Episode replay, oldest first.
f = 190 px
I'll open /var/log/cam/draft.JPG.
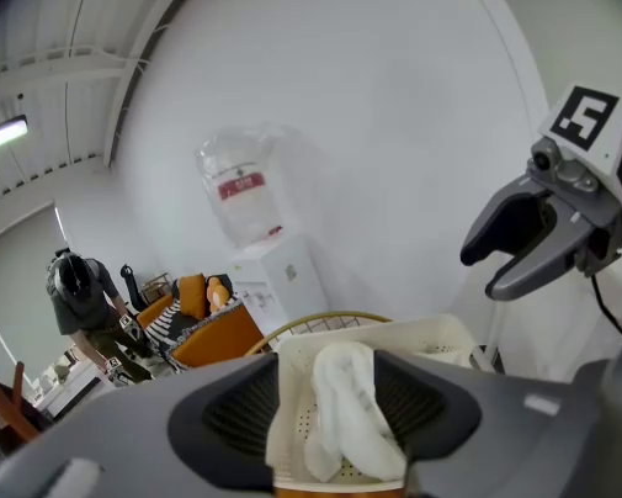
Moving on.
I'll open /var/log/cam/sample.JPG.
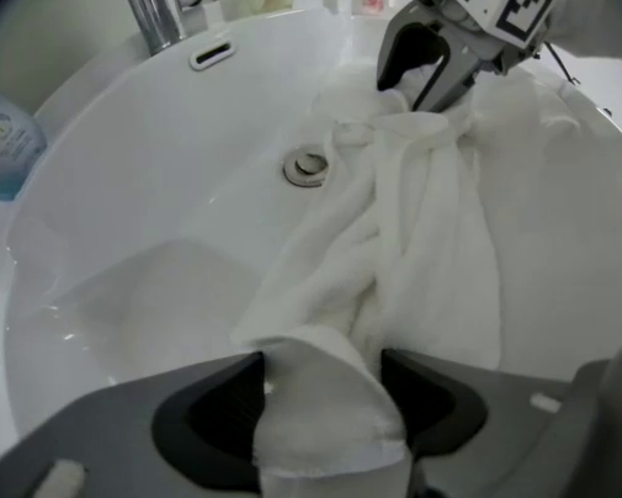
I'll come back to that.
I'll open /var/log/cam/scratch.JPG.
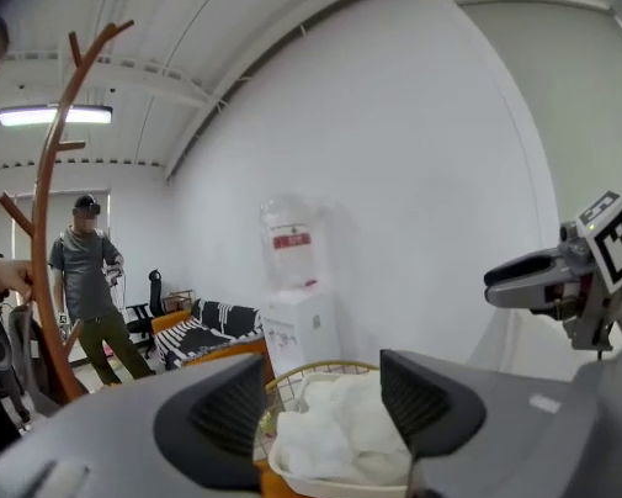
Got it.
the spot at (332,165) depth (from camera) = 36.5 inches
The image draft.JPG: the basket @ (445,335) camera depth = 11.0 inches
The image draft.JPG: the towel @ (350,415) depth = 8.3 inches
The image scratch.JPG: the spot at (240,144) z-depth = 57.1 inches
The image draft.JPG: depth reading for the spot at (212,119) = 33.7 inches
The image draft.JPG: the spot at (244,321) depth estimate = 42.3 inches
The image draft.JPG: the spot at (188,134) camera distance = 39.4 inches
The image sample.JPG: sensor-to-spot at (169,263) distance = 5.8 inches
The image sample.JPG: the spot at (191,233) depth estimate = 6.3 inches
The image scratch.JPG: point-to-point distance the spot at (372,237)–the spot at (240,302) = 51.5 inches
